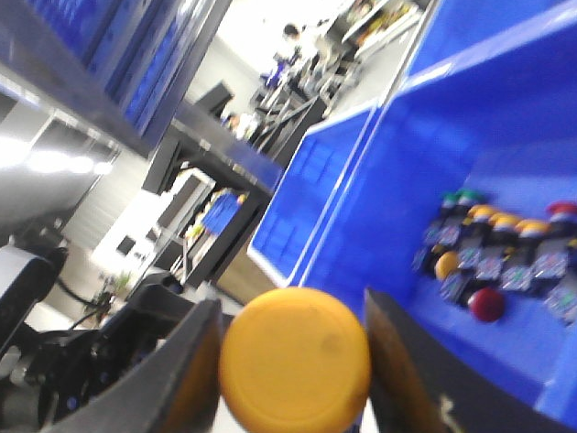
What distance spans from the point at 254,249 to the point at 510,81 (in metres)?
0.687

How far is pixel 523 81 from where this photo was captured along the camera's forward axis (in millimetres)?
449

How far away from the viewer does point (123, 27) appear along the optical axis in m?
0.490

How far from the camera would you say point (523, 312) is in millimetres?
473

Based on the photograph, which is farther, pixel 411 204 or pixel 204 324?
pixel 411 204

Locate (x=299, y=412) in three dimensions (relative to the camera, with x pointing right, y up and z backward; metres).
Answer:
(0.003, -0.043, -0.101)

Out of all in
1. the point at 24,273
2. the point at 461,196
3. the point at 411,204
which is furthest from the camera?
the point at 411,204

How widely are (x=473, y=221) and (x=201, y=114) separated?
0.689 meters

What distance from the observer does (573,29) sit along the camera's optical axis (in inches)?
13.85

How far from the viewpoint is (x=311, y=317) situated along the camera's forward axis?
0.112m

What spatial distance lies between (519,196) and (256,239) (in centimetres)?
62.3

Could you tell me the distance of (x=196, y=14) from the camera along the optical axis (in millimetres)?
935

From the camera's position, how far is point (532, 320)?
46.0 centimetres

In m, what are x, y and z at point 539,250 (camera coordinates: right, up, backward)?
(0.250, -0.034, -0.456)

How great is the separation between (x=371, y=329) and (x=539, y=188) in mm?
497

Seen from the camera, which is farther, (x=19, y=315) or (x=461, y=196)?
(x=461, y=196)

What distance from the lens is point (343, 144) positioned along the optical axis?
97.3cm
